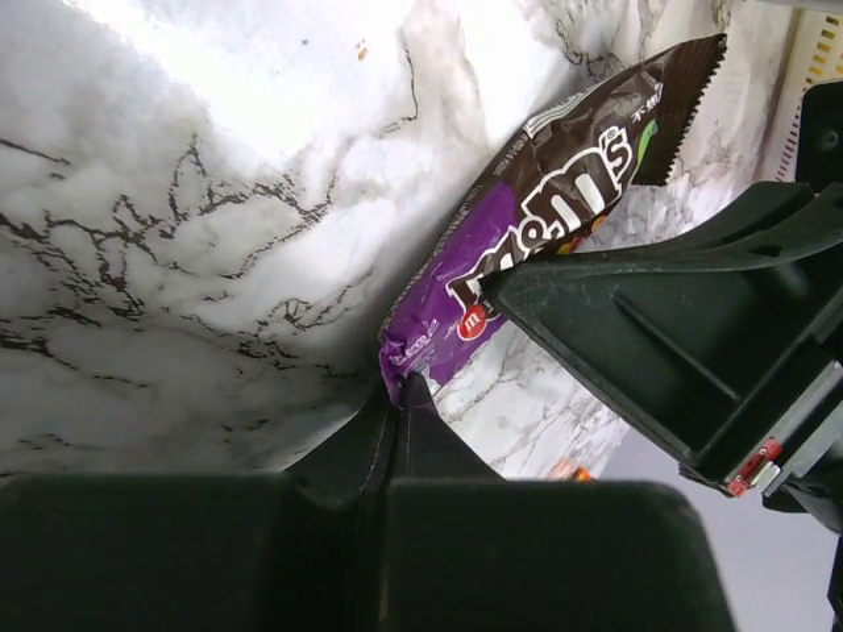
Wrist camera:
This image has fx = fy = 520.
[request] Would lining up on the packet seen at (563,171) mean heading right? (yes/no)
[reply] Yes.
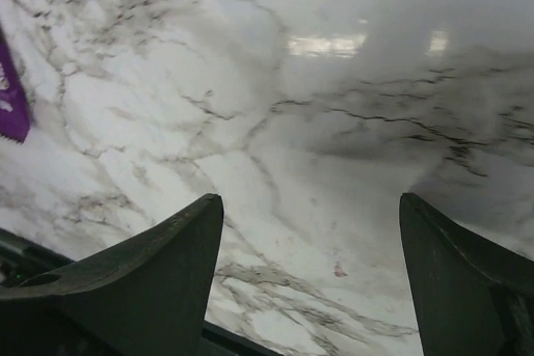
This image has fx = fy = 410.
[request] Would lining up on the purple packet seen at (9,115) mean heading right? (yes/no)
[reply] No.
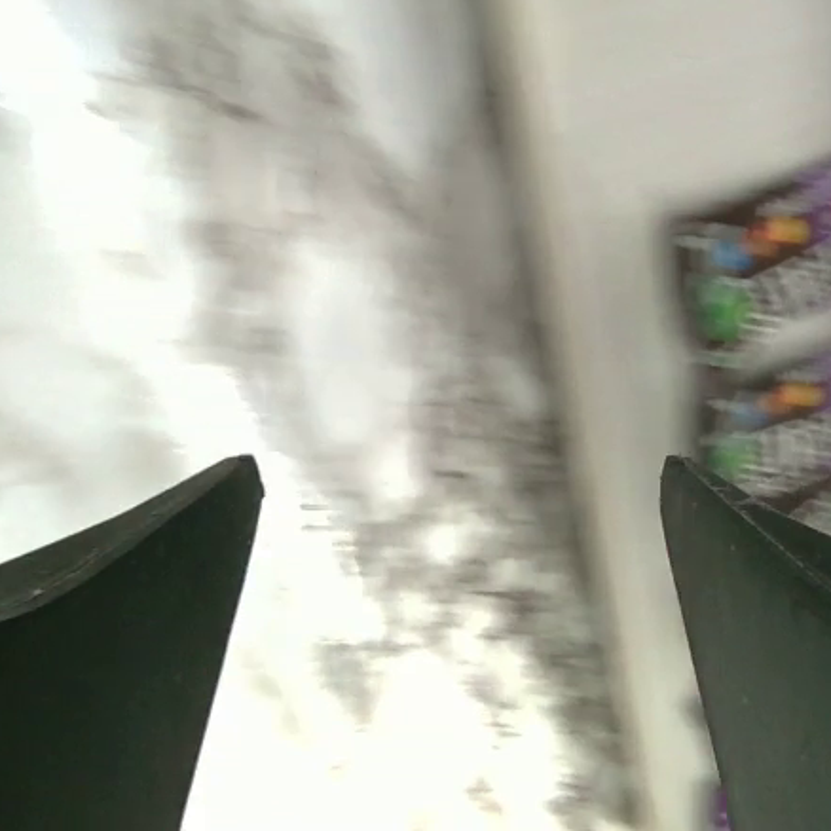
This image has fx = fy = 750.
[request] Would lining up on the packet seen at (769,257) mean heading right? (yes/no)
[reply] Yes.
